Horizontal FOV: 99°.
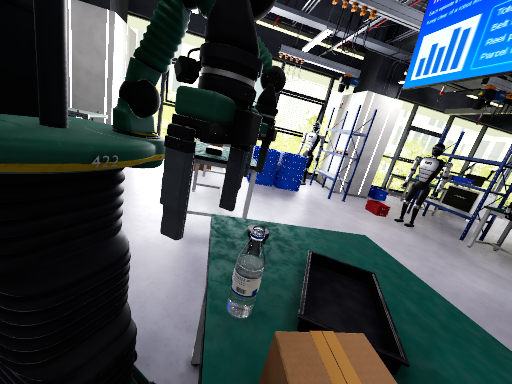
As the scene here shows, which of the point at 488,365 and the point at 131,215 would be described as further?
the point at 131,215

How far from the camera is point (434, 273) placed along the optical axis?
9.128ft

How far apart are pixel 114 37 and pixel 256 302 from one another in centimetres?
568.6

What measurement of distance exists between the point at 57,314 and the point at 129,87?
580 mm

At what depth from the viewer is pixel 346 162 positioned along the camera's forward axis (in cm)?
590.5

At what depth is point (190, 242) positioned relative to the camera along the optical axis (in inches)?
87.19

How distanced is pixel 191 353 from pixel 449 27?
114.25 inches

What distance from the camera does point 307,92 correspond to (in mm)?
27550

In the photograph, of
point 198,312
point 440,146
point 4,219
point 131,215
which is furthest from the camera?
point 440,146

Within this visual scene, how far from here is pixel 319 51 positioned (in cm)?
565.8

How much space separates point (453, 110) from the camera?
6.630 meters

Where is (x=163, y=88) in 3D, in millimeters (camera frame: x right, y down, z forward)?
(-2453, -2745, 5780)

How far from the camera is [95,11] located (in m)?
4.088

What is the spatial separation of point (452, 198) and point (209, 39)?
30.488ft

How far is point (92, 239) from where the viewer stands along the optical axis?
59.1cm

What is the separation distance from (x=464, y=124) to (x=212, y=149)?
1047.2 centimetres

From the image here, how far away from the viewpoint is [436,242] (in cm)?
399.0

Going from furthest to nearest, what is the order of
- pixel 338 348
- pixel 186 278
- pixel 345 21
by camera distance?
pixel 345 21 → pixel 186 278 → pixel 338 348

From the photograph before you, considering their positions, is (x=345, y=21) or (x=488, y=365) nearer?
(x=488, y=365)

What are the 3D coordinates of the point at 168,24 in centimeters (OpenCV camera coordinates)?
(-22.2, -42.5, 55.3)

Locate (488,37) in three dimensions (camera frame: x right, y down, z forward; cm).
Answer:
(154.0, -102.3, 144.4)

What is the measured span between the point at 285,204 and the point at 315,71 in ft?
14.554
